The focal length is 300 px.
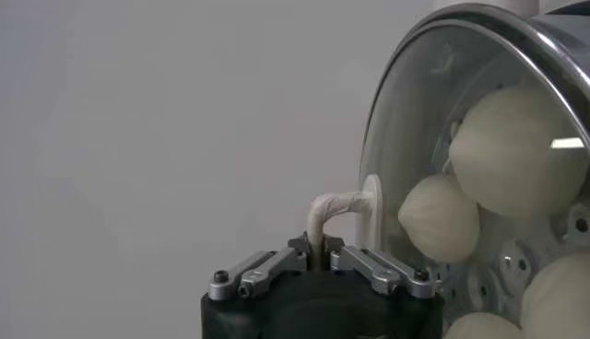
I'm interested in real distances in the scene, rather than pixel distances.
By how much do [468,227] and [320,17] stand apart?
0.364 meters

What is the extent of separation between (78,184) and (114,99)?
0.134 m

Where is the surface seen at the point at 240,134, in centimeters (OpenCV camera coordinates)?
(-8.5, -5.4, 45.7)

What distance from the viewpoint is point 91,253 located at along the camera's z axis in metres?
0.449

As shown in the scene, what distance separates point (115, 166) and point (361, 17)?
0.429 meters

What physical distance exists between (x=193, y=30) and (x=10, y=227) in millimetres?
392

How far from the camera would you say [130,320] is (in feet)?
1.527

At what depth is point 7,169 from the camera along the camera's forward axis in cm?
43.2

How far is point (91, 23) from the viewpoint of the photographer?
16.51 inches

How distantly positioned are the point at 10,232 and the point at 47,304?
0.120 m

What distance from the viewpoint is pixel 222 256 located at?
47.2cm

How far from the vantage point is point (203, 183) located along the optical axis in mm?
458

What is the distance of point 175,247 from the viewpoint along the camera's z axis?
1.516ft

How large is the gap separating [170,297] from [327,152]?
333 mm

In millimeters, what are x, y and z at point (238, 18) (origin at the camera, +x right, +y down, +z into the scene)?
(-85, -222, 441)

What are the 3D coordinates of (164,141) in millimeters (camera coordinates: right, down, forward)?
(-194, -43, 446)

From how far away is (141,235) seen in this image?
45.5cm

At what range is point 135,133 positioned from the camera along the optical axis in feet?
1.443
